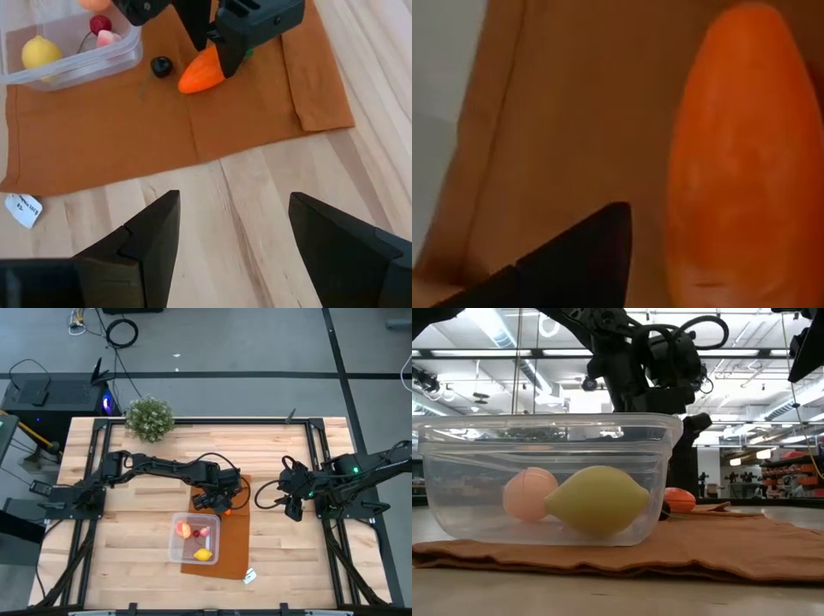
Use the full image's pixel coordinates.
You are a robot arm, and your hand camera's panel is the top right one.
how far away is pixel (562, 211) from the camera in this shot
15.7 cm

Which one is closer to the lens, the carrot located at (751, 231) or pixel (531, 212), in this image?
The carrot located at (751, 231)

Between pixel (783, 77) and the carrot located at (751, 231), how far is it?
3.1 cm

